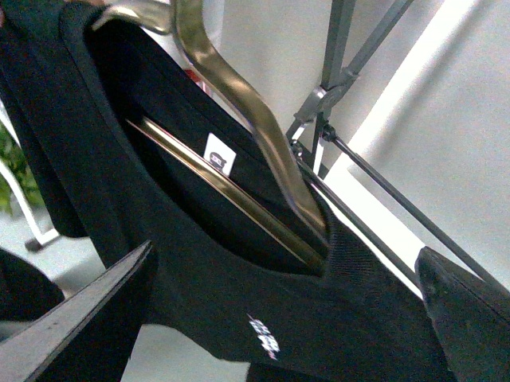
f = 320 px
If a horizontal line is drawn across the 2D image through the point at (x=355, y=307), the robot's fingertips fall above it.
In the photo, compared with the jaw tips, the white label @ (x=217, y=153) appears higher.
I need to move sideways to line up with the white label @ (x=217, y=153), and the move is 28 mm left.
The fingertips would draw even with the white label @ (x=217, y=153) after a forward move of 76 mm.
